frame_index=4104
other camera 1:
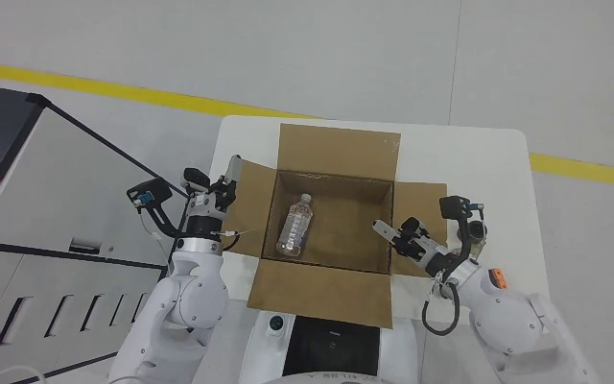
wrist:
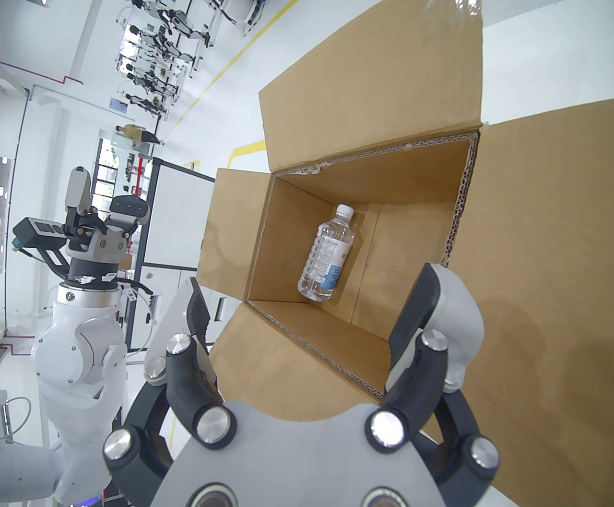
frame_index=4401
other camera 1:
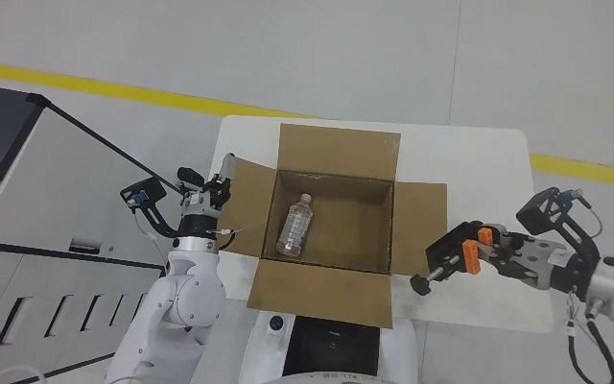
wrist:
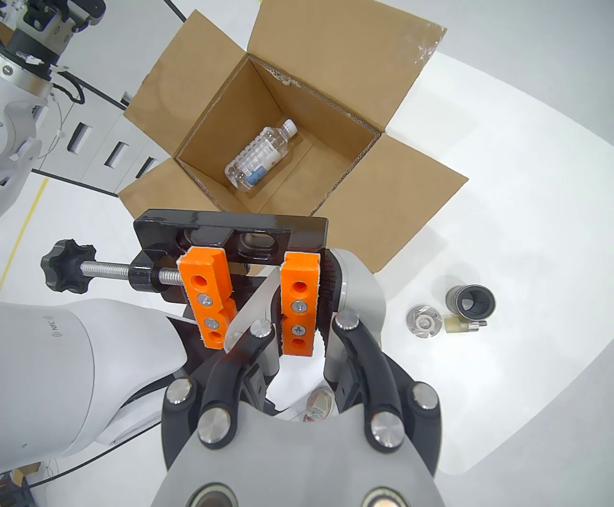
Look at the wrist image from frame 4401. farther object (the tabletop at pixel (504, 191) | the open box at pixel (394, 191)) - The tabletop
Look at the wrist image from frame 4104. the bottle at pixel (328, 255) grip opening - 2.7 inches
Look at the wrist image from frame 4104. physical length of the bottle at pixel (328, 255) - 7.3 inches
